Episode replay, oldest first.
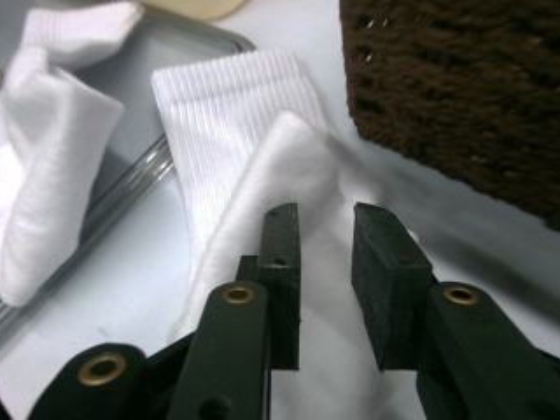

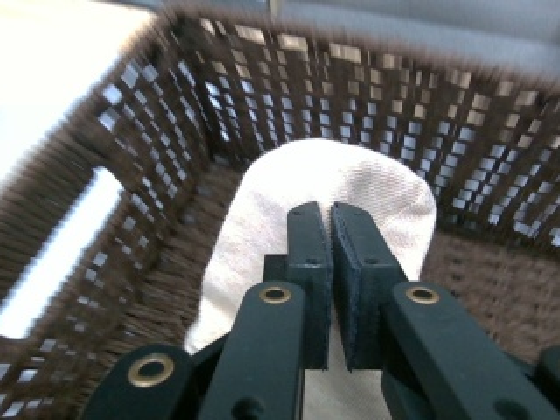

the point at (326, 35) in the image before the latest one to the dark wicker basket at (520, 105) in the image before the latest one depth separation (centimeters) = 10
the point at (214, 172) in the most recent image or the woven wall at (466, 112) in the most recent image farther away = point at (214, 172) in the most recent image
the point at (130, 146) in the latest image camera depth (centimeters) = 19
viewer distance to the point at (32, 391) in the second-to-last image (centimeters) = 13
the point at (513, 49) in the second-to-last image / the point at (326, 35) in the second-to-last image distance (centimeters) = 12
